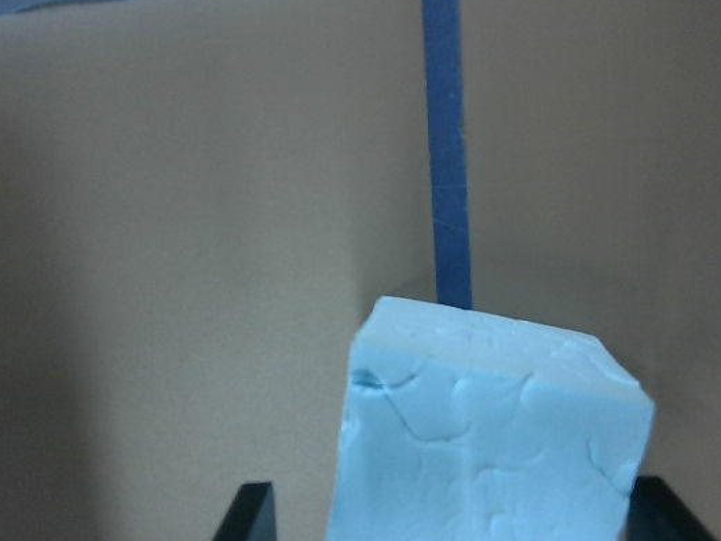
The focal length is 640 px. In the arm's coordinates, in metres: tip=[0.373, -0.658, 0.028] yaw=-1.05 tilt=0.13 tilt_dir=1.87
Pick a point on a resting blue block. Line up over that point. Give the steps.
Resting blue block: at (494, 437)
Spot straight below the gripper: (449, 503)
Gap right in the image ≈ 0.011 m
Gap up in the image ≈ 0.029 m
Image right, in the arm's axes = (cos(yaw), sin(yaw)) = (cos(-1.05), sin(-1.05)) = (0.498, -0.867)
Image up, in the arm's axes = (-sin(yaw), cos(yaw)) = (0.867, 0.498)
Move = gap right × image right + gap up × image up = 0.011 × (0.498, -0.867) + 0.029 × (0.867, 0.498) = (0.031, 0.005) m
New position = tip + move = (0.373, -0.658) + (0.031, 0.005) = (0.404, -0.653) m
Distance to move = √(0.031² + 0.005²) = 0.031 m
Lined up to begin with (within 0.02 m)? 0.031 ≥ 0.02, so no
